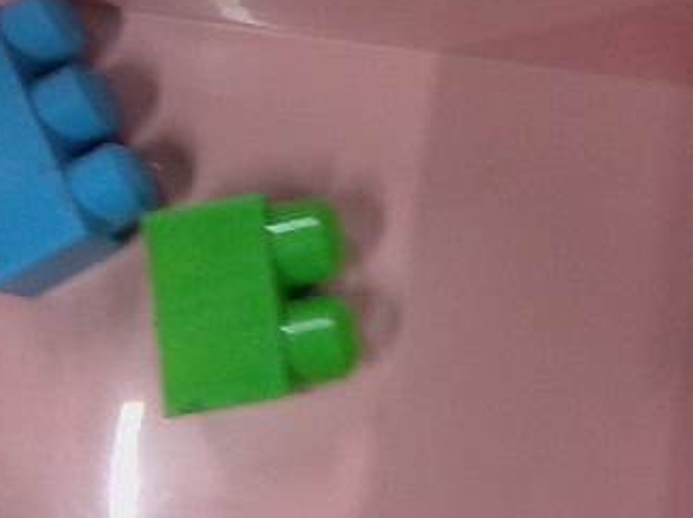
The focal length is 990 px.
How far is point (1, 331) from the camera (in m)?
0.346
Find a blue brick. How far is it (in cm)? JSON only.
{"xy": [18, 124], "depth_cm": 32.1}
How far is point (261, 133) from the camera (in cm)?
34.2
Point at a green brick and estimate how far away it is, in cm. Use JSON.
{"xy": [239, 337], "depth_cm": 29.8}
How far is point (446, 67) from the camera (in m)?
0.336
